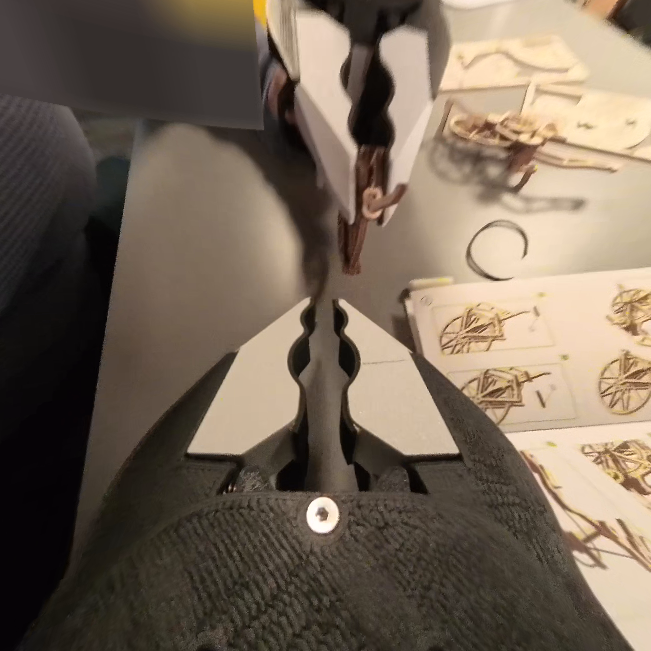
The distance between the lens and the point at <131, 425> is 0.154 m.
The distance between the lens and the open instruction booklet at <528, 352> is 0.155 m.
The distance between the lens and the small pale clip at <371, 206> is 0.116 m.
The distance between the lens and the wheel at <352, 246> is 0.140 m.
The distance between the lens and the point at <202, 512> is 0.051 m.
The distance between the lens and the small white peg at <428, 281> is 0.181 m.
